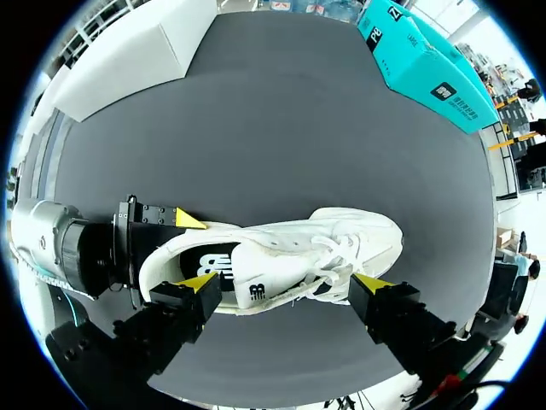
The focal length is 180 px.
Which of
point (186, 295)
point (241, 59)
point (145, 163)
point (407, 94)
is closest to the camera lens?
point (186, 295)

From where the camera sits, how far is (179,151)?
0.213 meters

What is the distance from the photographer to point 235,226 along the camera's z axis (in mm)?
213

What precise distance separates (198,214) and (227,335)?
179 mm

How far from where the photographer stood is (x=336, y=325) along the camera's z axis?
0.226 m

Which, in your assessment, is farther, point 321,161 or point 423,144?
point 423,144

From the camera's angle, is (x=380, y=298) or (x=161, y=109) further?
(x=161, y=109)

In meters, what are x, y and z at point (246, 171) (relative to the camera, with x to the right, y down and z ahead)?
(-0.051, -0.050, 0.224)

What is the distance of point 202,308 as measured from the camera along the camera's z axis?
0.252ft

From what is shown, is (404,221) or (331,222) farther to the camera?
(404,221)

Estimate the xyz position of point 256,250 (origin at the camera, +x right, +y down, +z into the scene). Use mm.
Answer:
(-22, 30, 128)

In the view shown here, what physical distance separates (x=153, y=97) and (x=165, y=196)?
0.652 feet

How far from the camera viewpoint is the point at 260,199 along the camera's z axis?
224mm

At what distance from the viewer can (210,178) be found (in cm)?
21.7

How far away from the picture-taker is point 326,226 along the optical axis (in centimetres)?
16.8

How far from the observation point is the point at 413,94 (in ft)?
0.845

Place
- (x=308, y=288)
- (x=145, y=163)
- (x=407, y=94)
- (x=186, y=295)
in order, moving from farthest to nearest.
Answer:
1. (x=407, y=94)
2. (x=145, y=163)
3. (x=308, y=288)
4. (x=186, y=295)

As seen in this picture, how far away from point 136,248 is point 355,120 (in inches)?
15.62

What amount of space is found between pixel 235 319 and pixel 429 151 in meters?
0.464

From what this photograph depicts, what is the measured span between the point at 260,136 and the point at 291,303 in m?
0.231

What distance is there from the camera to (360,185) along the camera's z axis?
0.242 metres

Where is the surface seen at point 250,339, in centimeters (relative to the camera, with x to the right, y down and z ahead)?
(-5.2, 18.9, 20.9)

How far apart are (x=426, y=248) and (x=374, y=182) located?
0.561 feet
